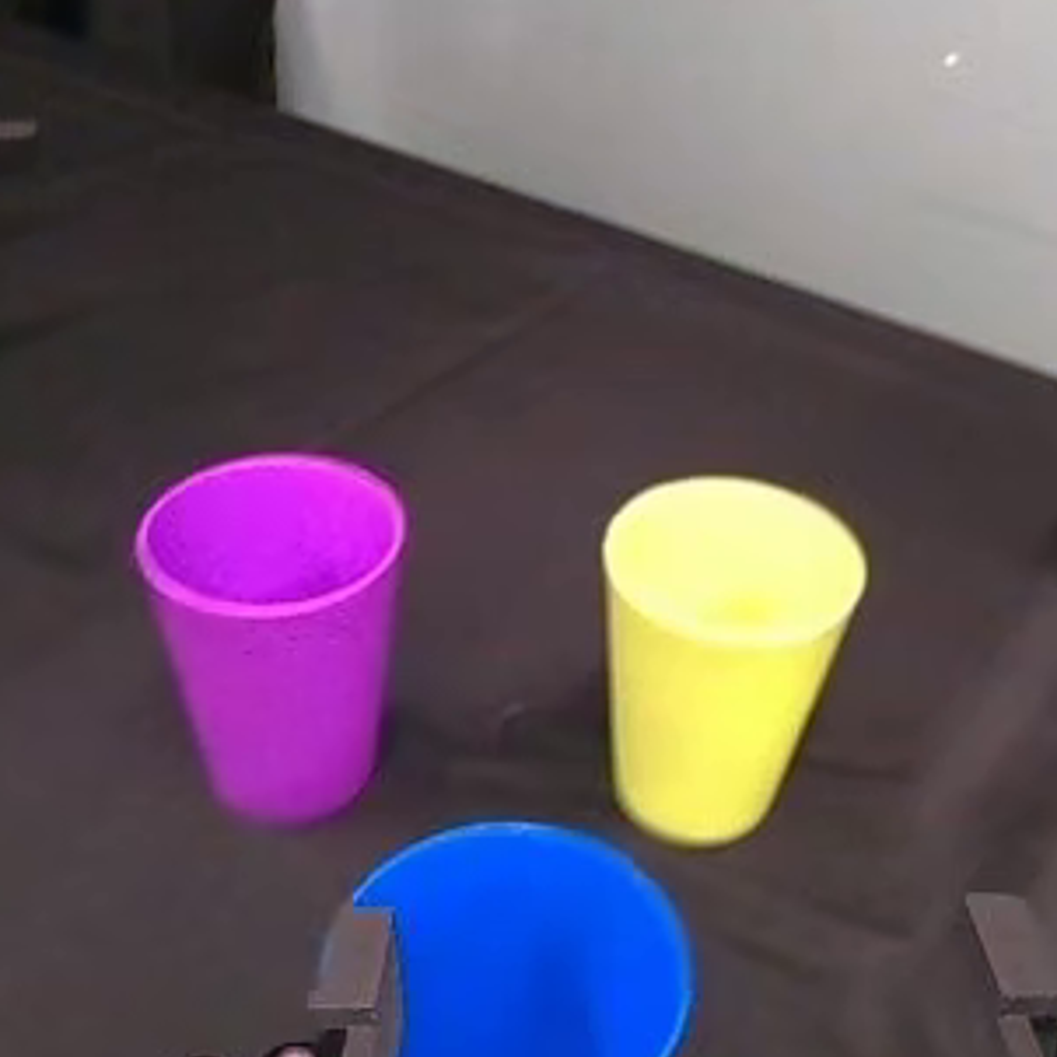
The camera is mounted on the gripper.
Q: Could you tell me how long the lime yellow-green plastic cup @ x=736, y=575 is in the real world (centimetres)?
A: 10 cm
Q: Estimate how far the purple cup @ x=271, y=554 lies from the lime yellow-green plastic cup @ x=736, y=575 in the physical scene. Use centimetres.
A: 13 cm
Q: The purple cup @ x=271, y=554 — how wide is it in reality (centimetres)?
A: 5 cm
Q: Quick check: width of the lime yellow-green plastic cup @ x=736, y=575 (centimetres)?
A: 5 cm
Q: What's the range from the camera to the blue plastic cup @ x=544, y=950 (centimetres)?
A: 28 cm
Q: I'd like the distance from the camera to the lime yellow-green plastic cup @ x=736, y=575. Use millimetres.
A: 372 mm
